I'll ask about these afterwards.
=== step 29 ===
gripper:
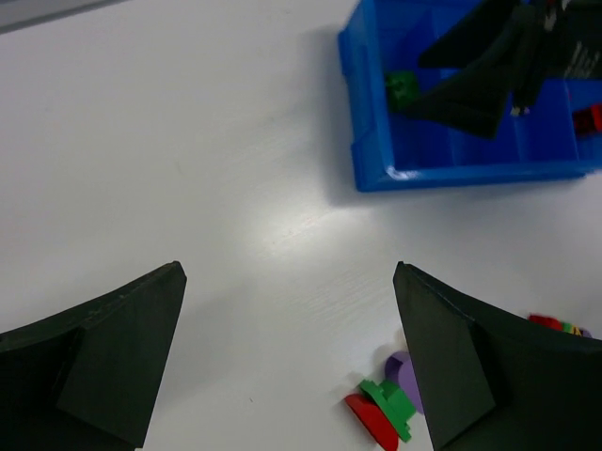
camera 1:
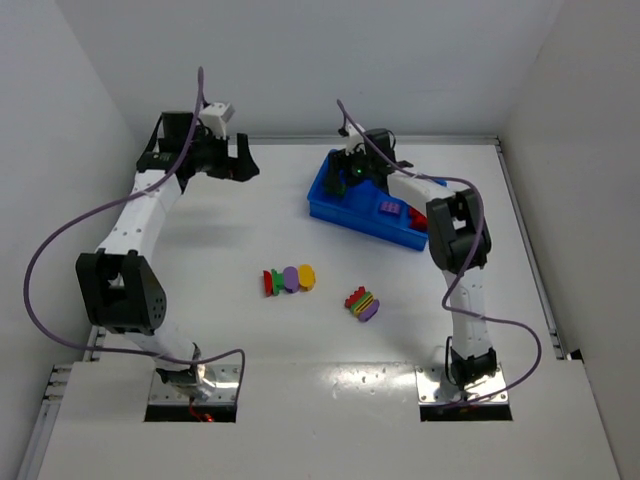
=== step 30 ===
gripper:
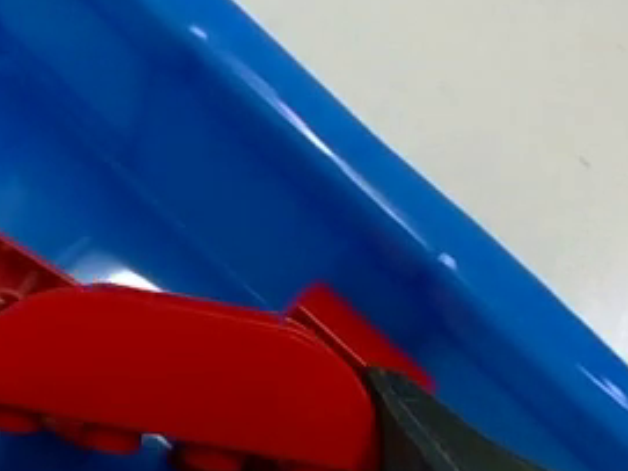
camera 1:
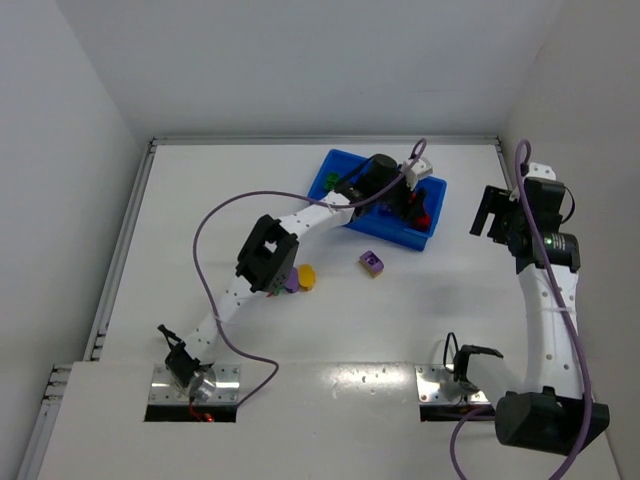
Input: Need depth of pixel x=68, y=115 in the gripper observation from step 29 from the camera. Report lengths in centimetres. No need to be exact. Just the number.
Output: 34
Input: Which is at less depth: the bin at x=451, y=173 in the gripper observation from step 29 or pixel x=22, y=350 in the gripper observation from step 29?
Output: pixel x=22, y=350 in the gripper observation from step 29
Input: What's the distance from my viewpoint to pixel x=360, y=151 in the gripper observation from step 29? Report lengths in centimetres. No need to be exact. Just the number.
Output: 39
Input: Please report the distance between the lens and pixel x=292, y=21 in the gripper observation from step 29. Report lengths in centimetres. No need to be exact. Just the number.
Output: 41
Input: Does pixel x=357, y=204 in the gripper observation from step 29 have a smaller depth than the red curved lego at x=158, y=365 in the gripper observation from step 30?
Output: No
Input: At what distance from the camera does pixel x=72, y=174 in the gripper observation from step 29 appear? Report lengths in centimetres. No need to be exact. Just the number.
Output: 34
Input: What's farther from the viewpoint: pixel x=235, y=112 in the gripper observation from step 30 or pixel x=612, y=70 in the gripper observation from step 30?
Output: pixel x=612, y=70 in the gripper observation from step 30
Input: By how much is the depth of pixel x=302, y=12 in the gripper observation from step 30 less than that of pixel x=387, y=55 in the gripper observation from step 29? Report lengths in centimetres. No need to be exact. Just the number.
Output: 16
